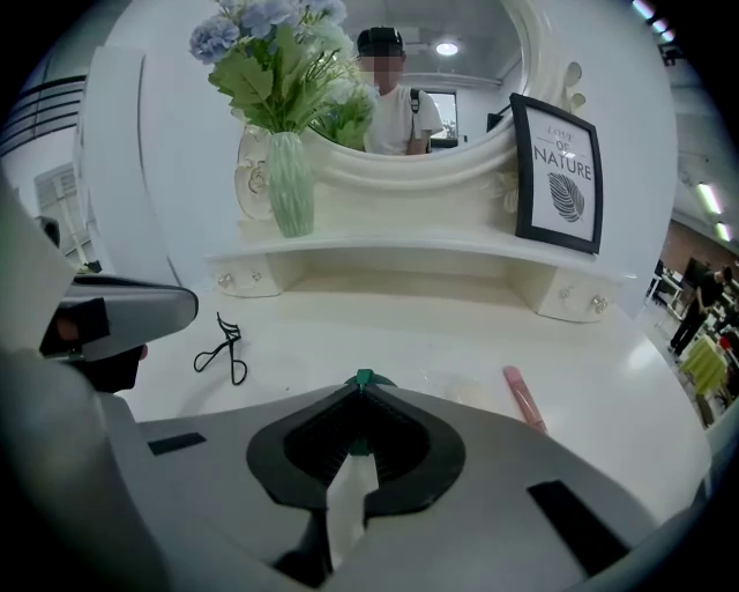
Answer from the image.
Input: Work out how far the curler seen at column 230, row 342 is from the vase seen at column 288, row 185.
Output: Approximately 0.188 m
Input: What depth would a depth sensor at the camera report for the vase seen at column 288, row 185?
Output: Approximately 0.164 m
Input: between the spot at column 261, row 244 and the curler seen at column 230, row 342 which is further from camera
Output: The spot at column 261, row 244
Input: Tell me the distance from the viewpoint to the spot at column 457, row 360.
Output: Approximately 0.148 m
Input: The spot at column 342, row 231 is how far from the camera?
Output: Approximately 0.217 m
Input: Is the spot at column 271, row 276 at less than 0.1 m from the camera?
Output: No
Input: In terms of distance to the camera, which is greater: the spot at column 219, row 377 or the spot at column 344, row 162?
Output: The spot at column 344, row 162
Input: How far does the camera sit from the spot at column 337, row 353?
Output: Approximately 0.167 m
